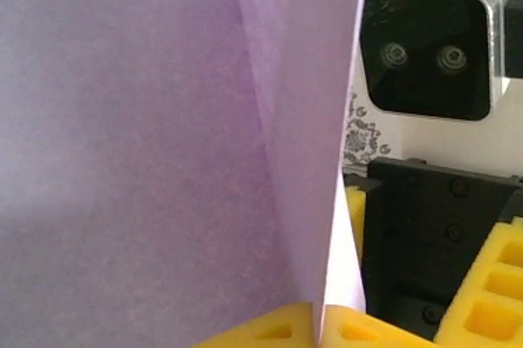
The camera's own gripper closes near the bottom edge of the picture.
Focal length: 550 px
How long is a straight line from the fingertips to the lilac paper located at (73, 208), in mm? That's about 85 mm.
